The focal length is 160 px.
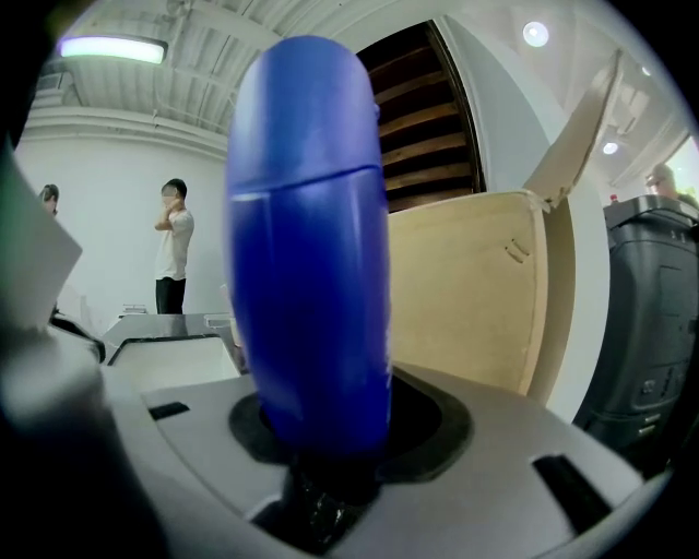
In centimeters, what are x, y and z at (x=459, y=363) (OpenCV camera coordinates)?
(9.1, 7.1, 11.6)

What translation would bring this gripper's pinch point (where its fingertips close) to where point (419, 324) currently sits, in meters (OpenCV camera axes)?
(0.068, -0.013, 0.030)

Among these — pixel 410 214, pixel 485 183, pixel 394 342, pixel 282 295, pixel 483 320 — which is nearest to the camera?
pixel 282 295

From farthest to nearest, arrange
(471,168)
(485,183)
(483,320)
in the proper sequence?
(485,183) > (471,168) > (483,320)

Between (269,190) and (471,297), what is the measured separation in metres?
0.14

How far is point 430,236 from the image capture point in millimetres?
122

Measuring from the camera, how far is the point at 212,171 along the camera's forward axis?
1666mm

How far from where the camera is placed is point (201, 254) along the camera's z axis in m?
1.71

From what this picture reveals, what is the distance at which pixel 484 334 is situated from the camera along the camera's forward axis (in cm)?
10.2

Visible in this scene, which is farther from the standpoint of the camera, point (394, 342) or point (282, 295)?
point (394, 342)

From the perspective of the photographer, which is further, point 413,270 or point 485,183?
point 485,183

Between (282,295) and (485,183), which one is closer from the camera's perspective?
(282,295)

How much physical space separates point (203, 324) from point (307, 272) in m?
0.74

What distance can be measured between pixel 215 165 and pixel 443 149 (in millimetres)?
2858

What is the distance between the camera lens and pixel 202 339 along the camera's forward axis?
399 mm

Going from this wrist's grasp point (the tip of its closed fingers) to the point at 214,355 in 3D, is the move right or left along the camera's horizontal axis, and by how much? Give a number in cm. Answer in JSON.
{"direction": "left", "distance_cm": 41.2}

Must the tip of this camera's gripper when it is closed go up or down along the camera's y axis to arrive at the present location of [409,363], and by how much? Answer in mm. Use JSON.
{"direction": "down", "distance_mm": 30}

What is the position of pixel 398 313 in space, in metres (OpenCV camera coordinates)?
(0.044, 0.033, 0.150)

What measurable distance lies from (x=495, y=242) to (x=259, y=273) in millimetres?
137

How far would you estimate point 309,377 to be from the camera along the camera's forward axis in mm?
45

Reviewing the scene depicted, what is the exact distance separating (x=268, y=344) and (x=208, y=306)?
8.492ft

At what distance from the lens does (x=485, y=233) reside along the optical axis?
0.10 m

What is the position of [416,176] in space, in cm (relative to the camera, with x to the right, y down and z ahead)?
(70.3, -110.5, 154.0)

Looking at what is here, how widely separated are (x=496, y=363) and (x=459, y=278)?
0.246 ft

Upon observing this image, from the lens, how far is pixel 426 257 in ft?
0.42

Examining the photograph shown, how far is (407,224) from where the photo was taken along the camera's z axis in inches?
5.26

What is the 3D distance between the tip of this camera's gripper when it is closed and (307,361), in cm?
6.8
